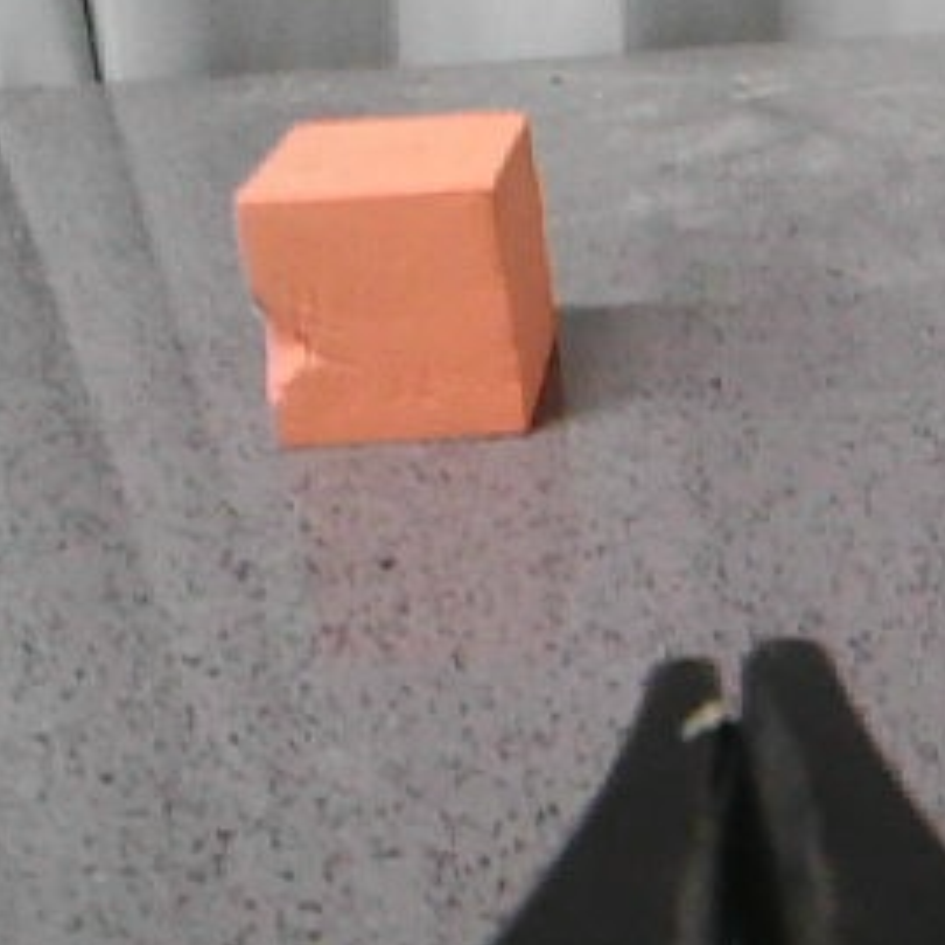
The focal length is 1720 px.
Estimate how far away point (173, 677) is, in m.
0.321
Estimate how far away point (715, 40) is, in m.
0.740
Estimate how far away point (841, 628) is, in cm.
32.1
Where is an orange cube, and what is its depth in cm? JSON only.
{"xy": [386, 229], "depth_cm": 38.5}
